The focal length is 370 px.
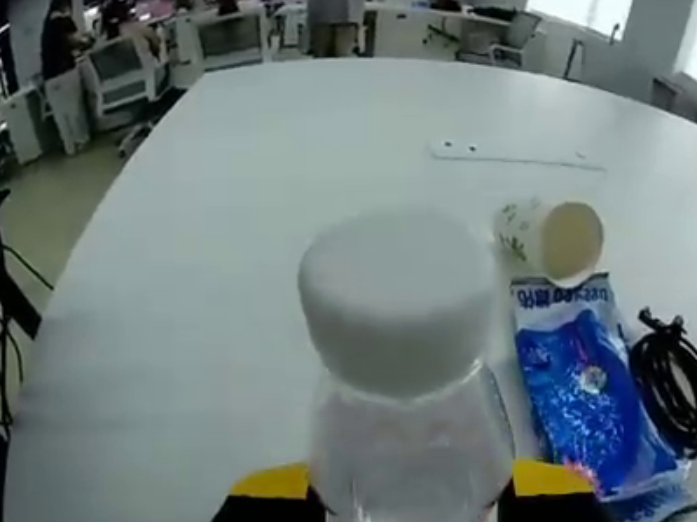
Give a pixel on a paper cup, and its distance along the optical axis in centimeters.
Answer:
(554, 236), 23.7 centimeters

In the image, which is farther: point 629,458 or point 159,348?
point 159,348

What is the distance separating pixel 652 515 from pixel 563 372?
0.12 metres

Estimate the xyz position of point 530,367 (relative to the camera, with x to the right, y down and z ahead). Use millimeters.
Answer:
(115, 67, 208)

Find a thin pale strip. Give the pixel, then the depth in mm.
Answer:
(514, 157), 463 mm

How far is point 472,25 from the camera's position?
9.162 feet

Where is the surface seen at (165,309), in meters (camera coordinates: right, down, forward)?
(-0.155, 0.036, 0.281)

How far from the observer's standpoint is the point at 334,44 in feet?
8.02

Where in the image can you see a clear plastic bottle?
[404, 411]

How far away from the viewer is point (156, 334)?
0.864 ft

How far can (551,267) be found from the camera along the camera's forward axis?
0.25 m

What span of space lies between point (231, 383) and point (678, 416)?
12.63 inches

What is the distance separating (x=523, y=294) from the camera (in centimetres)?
25.9

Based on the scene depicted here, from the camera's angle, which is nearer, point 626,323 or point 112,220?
point 626,323

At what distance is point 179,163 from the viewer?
467 millimetres

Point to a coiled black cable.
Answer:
(675, 381)

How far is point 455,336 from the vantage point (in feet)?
0.18

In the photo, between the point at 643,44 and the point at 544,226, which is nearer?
the point at 544,226

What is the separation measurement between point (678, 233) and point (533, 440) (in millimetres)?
410

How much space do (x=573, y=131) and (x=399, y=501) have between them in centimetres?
71.7

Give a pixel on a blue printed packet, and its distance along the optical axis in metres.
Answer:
(589,398), 0.182 metres

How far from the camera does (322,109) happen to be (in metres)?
0.58
